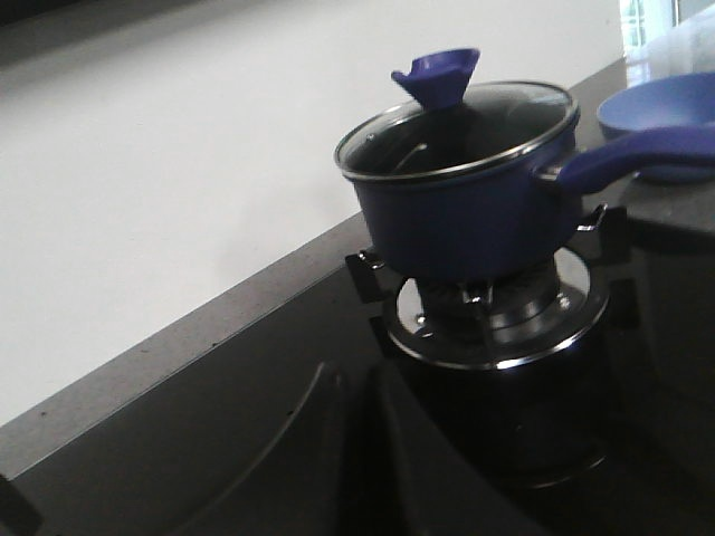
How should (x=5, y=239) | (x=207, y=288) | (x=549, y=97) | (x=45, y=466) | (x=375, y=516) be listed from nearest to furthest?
1. (x=375, y=516)
2. (x=549, y=97)
3. (x=45, y=466)
4. (x=5, y=239)
5. (x=207, y=288)

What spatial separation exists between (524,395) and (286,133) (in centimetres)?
37.8

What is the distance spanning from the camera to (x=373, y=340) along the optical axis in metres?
0.45

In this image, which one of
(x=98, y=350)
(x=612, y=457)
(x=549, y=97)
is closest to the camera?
(x=612, y=457)

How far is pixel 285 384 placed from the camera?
0.43 meters

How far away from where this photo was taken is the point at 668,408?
0.31 meters

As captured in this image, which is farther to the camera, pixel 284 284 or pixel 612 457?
pixel 284 284

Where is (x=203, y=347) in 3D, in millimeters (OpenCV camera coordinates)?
(-145, 96, 518)

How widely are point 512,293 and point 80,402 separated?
39.4cm

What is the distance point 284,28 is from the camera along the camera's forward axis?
569mm

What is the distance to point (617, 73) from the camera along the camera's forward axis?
2.739ft

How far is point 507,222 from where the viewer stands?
335mm

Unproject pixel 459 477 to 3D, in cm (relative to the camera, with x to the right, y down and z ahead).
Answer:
(1.2, 2.8, 6.7)

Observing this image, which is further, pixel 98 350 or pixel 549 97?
pixel 98 350

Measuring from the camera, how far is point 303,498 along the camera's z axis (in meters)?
0.06

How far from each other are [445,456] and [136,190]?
51.2 centimetres

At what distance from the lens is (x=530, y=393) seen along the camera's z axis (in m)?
0.35

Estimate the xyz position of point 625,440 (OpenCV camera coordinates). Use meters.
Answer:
(0.145, 0.106, 0.303)

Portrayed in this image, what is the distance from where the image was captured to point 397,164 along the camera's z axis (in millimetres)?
344

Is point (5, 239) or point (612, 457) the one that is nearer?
point (612, 457)

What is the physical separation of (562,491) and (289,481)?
27.0 centimetres

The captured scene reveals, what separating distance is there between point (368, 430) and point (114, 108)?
484mm

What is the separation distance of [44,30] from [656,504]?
537 millimetres
